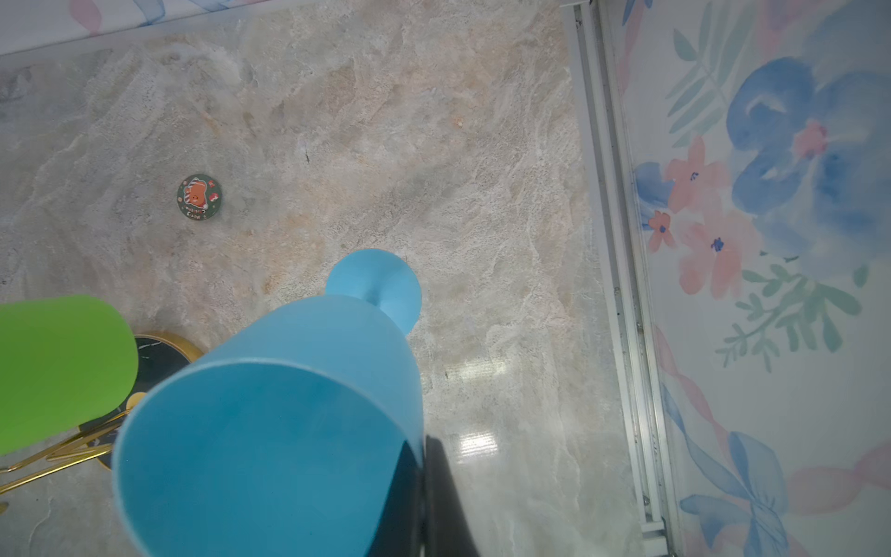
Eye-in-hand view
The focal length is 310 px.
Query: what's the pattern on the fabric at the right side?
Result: It has watercolor-style flowers, leaves and ribbons in blue, pink and green on white.
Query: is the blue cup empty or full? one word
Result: empty
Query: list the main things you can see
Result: blue cup, green rounded object, round sticker, gold utensils, marbled surface, floral fabric
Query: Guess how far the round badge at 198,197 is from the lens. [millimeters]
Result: about 355 mm
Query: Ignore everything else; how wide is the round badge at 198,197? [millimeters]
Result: about 51 mm
